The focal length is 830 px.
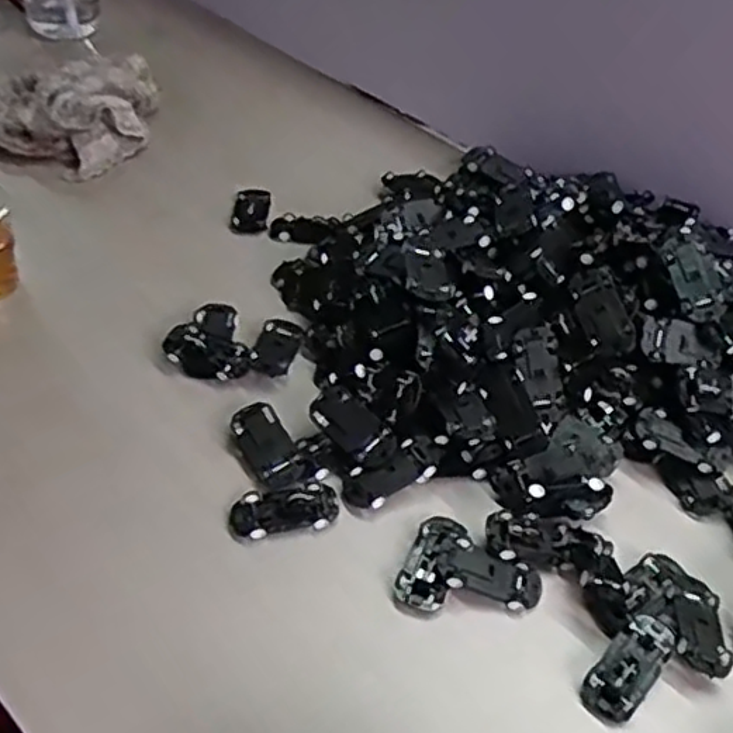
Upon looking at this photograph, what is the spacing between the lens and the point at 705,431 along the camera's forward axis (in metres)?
0.54

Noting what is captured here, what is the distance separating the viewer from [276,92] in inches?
35.37

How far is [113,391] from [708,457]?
15.92 inches

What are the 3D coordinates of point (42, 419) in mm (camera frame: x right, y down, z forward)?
(-216, 37, 577)

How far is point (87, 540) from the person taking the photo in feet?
1.75

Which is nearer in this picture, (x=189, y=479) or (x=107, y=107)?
(x=189, y=479)

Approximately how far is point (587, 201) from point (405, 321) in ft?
0.61

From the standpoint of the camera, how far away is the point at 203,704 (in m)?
0.46

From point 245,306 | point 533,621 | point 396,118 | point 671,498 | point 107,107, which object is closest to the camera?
point 533,621

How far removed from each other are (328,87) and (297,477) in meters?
0.53

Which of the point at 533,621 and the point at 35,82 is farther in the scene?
the point at 35,82

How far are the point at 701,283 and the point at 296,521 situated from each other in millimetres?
314

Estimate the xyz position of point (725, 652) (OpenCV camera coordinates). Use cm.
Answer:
(20.1, 16.0, 44.5)

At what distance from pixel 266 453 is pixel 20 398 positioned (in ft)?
0.59

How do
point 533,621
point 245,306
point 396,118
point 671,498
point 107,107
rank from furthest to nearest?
point 396,118 > point 107,107 > point 245,306 > point 671,498 > point 533,621

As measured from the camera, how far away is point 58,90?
78.7 centimetres

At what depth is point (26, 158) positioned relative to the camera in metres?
0.78

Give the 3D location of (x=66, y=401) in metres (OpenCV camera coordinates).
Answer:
(-0.202, 0.025, 0.581)

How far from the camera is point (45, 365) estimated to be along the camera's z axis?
1.973ft

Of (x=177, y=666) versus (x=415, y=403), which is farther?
(x=415, y=403)

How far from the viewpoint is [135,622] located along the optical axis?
49.7cm

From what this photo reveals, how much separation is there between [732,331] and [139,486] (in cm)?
41.1

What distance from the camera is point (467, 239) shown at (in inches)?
24.09
